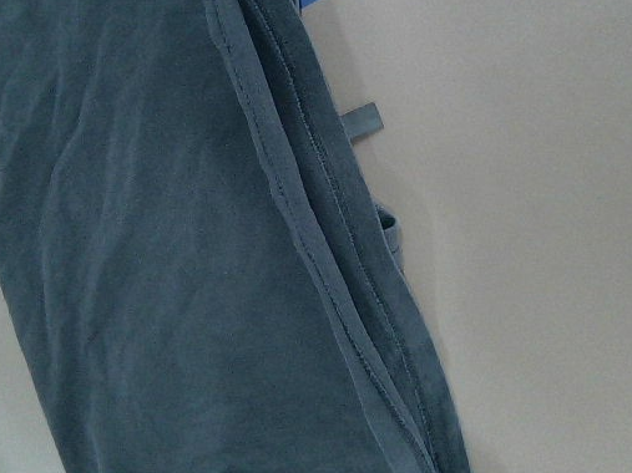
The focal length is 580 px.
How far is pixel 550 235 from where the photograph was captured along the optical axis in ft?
1.047

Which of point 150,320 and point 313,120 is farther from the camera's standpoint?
point 150,320

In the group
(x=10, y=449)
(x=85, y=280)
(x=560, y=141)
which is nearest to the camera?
(x=560, y=141)

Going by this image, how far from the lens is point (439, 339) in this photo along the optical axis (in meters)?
0.351

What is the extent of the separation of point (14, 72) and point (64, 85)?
0.171 ft

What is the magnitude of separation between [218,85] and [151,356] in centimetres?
20.7

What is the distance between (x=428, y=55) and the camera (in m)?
0.328

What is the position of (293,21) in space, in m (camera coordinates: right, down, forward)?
(-0.014, -0.130, 0.346)

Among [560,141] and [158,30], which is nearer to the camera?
[560,141]

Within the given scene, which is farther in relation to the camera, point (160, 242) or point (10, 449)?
point (10, 449)

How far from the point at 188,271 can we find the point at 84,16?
201 mm

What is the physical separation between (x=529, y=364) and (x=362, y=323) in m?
0.097

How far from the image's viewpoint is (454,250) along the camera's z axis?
1.115ft

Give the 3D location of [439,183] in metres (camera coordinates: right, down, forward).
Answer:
(0.071, -0.031, 0.337)

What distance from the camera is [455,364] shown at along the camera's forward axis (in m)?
0.349

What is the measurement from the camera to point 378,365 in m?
0.361

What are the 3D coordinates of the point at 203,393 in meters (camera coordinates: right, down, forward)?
(-0.082, 0.115, 0.418)

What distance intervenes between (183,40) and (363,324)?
0.222 meters

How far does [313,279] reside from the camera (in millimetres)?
367

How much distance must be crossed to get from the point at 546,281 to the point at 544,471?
11.0 cm

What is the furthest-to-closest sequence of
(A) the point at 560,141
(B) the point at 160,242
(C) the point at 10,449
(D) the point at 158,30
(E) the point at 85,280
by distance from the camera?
(C) the point at 10,449, (E) the point at 85,280, (B) the point at 160,242, (D) the point at 158,30, (A) the point at 560,141

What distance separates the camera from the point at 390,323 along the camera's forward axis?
13.86 inches

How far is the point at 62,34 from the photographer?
418 millimetres
